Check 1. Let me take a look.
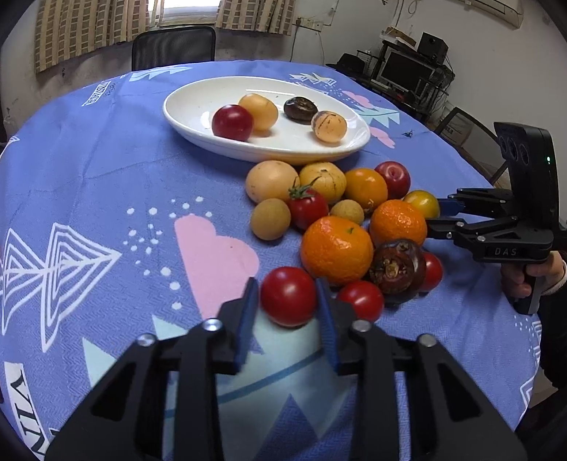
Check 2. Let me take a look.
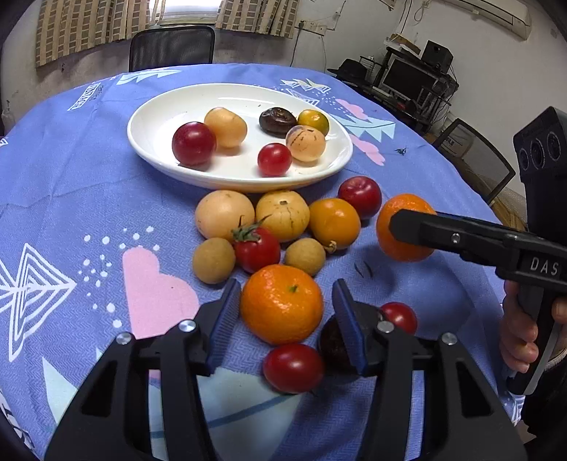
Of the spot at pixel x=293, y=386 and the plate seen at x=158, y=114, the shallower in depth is the spot at pixel x=293, y=386.
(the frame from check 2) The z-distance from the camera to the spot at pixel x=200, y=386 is 92 millimeters.
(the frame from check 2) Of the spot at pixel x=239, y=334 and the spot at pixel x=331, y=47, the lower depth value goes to the spot at pixel x=239, y=334.
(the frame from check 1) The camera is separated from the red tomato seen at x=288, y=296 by 105 millimeters.
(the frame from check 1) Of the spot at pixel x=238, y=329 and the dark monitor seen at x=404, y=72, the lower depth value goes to the spot at pixel x=238, y=329.
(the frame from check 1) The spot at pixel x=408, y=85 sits 1238 millimeters from the camera.
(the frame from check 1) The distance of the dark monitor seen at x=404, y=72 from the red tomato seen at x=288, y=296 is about 1904 millimeters.
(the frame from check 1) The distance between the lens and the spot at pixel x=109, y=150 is 181 millimeters.
